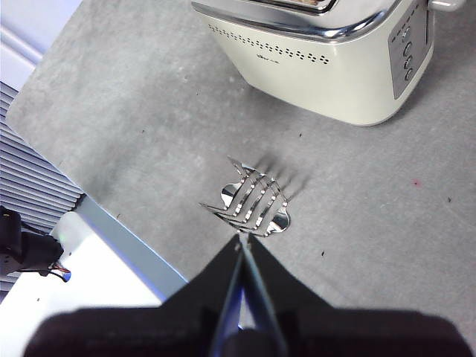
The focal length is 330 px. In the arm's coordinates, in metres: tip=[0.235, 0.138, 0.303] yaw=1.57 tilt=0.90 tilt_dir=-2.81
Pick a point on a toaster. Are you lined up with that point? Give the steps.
Toaster: pixel (344, 59)
Where the gripper would land if lowered straight down: (345, 316)
Offset right in the image ≈ 0.045 m
Offset up in the image ≈ 0.202 m
Image right, in the arm's axes = (cos(yaw), sin(yaw)) = (cos(1.57), sin(1.57)) = (0.001, 1.000)
Image up, in the arm's axes = (-sin(yaw), cos(yaw)) = (-1.000, 0.001)
Move = offset right × image right + offset up × image up = 0.045 × (0.001, 1.000) + 0.202 × (-1.000, 0.001) = (-0.202, 0.045) m
New position = tip + move = (0.235, 0.138) + (-0.202, 0.045) = (0.033, 0.183) m
Distance to move = √((-0.202)² + 0.045²) = 0.207 m
Lined up (within 0.02 m)? 0.207 ≥ 0.02, so no
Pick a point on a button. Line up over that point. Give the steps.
Button: pixel (409, 44)
Where the gripper would land if lowered straight down: (345, 316)
Offset right in the image ≈ 0.105 m
Offset up in the image ≈ 0.231 m
Image right, in the arm's axes = (cos(yaw), sin(yaw)) = (cos(1.57), sin(1.57)) = (0.001, 1.000)
Image up, in the arm's axes = (-sin(yaw), cos(yaw)) = (-1.000, 0.001)
Move = offset right × image right + offset up × image up = 0.105 × (0.001, 1.000) + 0.231 × (-1.000, 0.001) = (-0.231, 0.105) m
New position = tip + move = (0.235, 0.138) + (-0.231, 0.105) = (0.004, 0.243) m
Distance to move = √((-0.231)² + 0.105²) = 0.254 m
Lined up already (within 0.02 m)? 0.254 ≥ 0.02, so no
